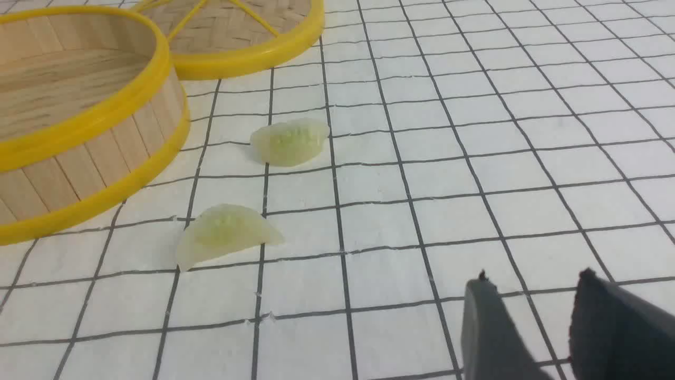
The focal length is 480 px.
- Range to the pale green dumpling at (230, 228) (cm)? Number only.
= 28.6
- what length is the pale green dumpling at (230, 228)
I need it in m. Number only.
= 0.054
